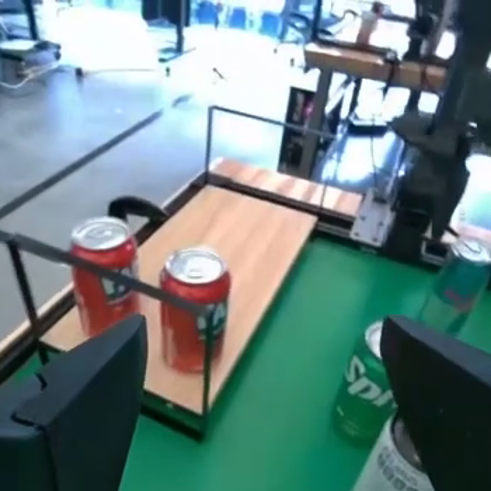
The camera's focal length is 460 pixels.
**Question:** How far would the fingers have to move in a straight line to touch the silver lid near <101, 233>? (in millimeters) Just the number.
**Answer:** 357

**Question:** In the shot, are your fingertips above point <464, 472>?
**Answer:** yes

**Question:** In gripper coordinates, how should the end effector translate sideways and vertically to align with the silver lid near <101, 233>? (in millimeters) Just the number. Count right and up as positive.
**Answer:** (-129, -74)

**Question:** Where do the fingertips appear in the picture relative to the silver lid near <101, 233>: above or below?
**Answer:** below

